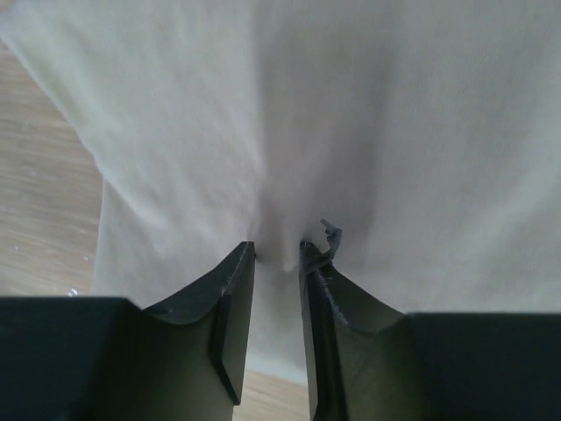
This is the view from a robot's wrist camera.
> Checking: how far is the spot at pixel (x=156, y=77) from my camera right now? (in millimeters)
160 millimeters
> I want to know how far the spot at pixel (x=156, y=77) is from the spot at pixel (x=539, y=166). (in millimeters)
163 millimeters
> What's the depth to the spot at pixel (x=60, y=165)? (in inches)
8.7 inches
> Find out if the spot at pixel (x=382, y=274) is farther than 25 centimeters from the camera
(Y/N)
N
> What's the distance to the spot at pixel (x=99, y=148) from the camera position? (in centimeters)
19.0 centimeters
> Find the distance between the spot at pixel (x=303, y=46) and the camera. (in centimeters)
13.1 centimeters
